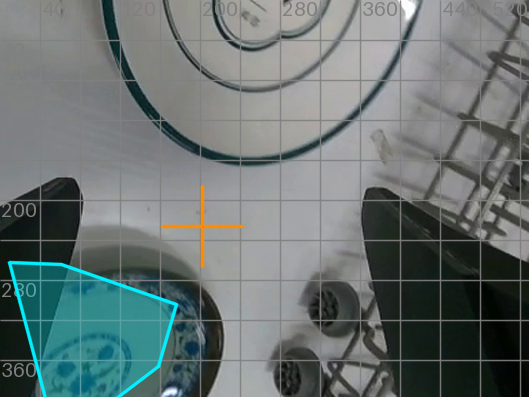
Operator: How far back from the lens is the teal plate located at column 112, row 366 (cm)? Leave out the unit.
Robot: 28.2
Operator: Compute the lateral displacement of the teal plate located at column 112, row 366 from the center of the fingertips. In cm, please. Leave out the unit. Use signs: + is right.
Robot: -6.1
